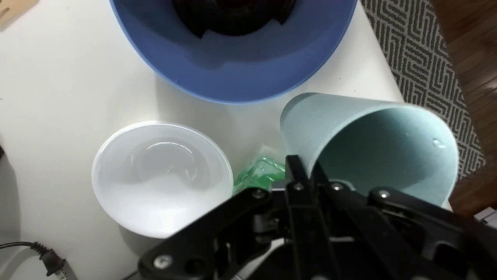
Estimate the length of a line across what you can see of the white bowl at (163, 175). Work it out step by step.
Physical size: about 13.0 cm
Edges: (103, 209), (211, 140)
Size in pixels = sqrt((211 - 103)^2 + (209 - 140)^2) = 128 px
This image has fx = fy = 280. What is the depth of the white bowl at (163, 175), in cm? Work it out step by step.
Depth = focal length * physical size / size in pixels = 280 * 13.0 / 128 = 28.4 cm
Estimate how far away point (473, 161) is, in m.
1.47
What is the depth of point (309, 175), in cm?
14.5
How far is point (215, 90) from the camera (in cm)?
22.9
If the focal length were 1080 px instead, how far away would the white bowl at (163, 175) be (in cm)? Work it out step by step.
Depth = focal length * physical size / size in pixels = 1080 * 13.0 / 128 = 109.7 cm
